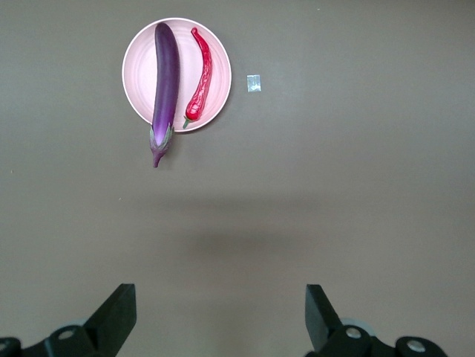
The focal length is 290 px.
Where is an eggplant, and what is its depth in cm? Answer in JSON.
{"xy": [162, 129], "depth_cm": 50.7}
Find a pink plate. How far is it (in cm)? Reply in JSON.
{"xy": [139, 66], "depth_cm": 53.0}
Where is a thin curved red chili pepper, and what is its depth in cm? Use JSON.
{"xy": [195, 107], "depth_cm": 53.2}
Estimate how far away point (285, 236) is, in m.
0.583
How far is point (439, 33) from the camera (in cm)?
51.9
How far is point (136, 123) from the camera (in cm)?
55.7
